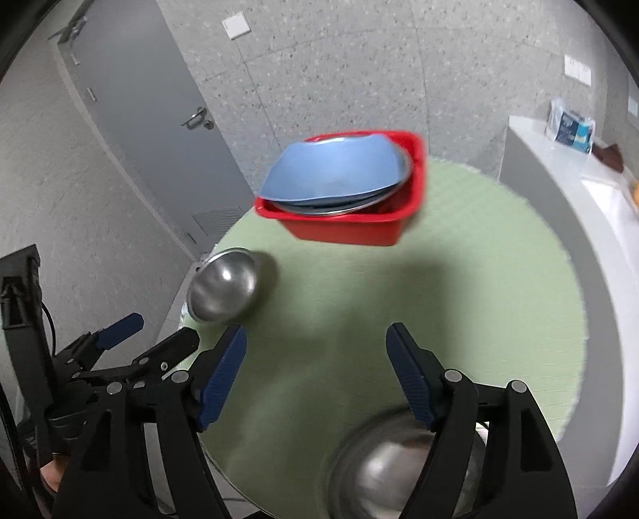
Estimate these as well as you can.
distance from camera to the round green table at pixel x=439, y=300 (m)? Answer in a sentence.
The depth of the round green table at pixel x=439, y=300 is 0.253 meters.
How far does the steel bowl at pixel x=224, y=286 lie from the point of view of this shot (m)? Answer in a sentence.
From where the picture was taken, the steel bowl at pixel x=224, y=286 is about 0.333 meters away.
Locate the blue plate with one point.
x=336, y=172
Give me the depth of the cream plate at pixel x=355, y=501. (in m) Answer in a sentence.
I can't find the cream plate in this picture.
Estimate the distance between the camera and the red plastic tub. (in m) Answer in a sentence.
In camera coordinates, the red plastic tub has a depth of 0.291 meters.
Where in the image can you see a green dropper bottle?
I can't tell, because I don't see any green dropper bottle.
